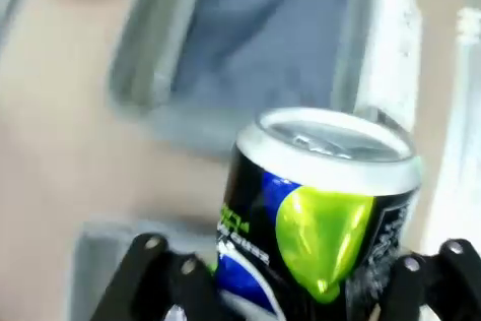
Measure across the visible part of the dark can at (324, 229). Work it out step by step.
Actual span ≈ 5.2 cm
Edges: (222, 208), (398, 245)
Span in the image = sqrt((398 - 222)^2 + (245 - 208)^2) = 180 px
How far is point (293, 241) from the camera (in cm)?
8.9
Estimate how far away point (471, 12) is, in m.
0.531
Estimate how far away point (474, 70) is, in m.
0.500
